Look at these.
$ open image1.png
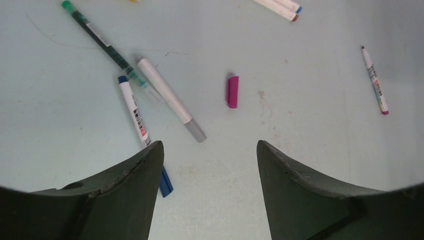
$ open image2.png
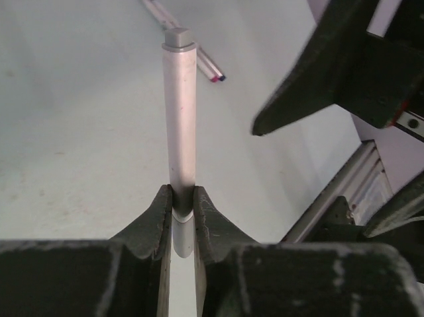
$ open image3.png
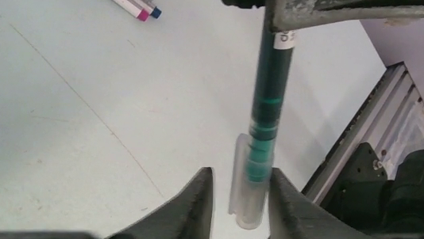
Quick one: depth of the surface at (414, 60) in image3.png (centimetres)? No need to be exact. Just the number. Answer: 56
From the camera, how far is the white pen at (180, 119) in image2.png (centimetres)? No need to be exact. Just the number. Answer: 12
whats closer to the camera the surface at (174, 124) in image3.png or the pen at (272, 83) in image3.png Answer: pen at (272, 83) in image3.png
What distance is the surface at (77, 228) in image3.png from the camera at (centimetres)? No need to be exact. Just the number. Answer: 26
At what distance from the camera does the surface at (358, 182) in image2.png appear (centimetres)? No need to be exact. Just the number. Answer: 59
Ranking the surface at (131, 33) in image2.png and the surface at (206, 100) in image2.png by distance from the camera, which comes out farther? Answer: surface at (206, 100) in image2.png
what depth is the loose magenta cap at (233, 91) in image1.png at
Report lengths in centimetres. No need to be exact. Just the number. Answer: 28
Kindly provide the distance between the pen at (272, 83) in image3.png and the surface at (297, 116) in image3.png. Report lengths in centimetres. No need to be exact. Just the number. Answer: 32
